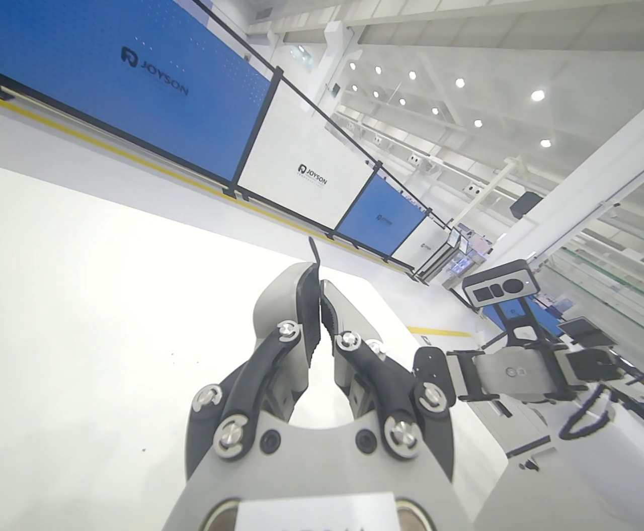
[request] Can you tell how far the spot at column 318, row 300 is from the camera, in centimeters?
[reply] 12.1
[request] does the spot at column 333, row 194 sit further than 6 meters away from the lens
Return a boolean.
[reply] false
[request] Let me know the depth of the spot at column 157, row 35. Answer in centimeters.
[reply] 135.3
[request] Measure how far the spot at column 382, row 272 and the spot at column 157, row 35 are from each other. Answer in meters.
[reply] 2.686
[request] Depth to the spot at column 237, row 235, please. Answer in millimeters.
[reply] 1611
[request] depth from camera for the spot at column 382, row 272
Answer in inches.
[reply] 109.3
